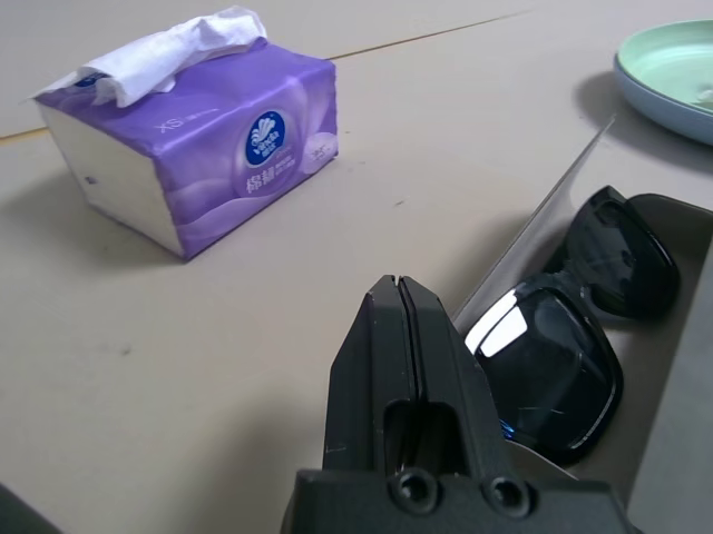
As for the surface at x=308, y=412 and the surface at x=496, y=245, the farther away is the surface at x=496, y=245.
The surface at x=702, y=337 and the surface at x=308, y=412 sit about 13 cm from each other.
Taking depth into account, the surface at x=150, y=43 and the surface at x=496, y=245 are 17 cm apart.
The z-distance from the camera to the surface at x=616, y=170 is 26 cm.
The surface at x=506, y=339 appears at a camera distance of 14 cm.
